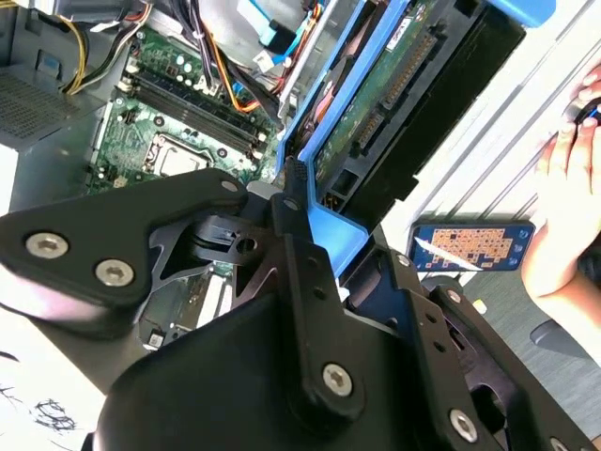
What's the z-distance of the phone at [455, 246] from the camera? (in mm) Roughly 495 mm.
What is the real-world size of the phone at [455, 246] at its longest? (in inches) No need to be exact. 6 in end to end.
